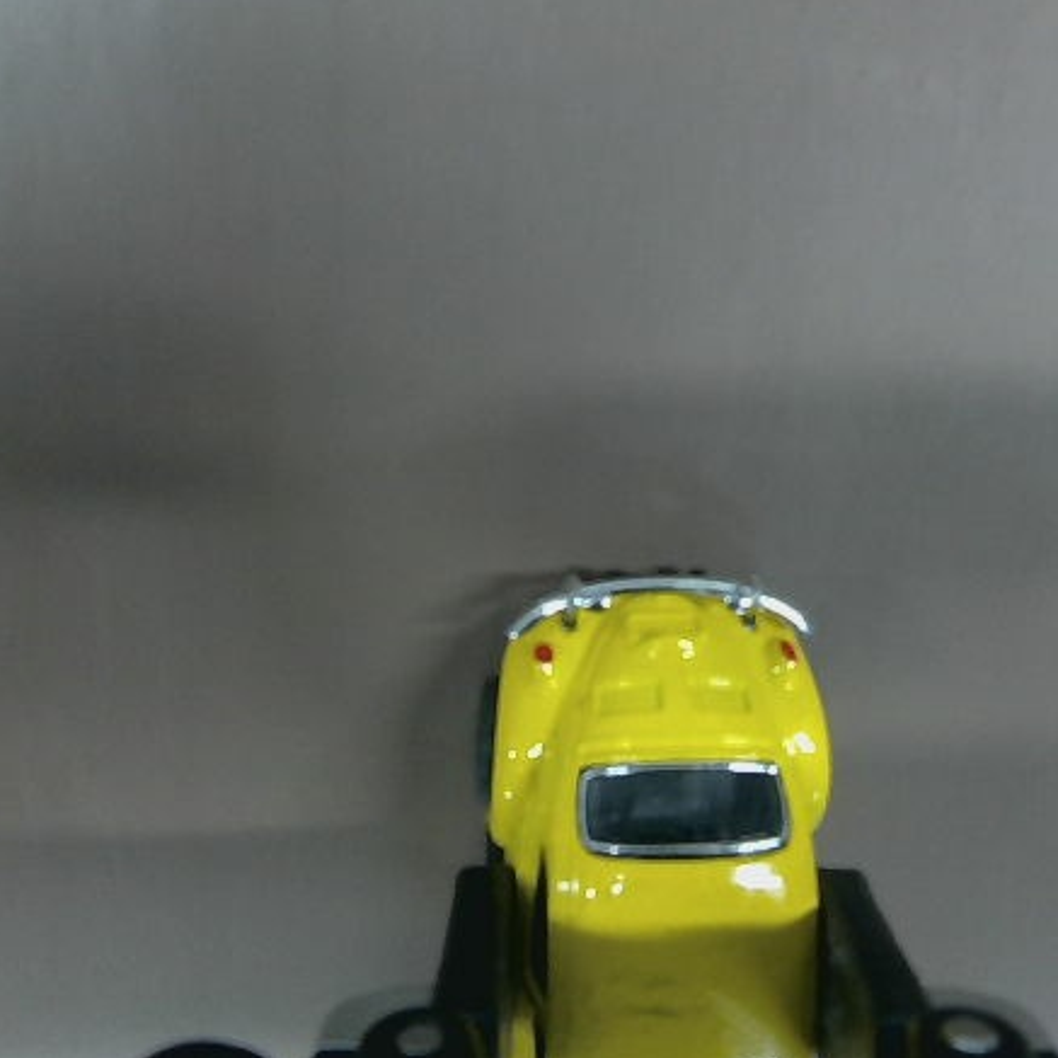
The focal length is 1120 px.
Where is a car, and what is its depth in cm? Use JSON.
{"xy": [662, 742], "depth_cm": 13.8}
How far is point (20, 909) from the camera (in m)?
0.17
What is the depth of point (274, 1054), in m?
0.18
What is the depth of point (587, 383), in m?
0.15
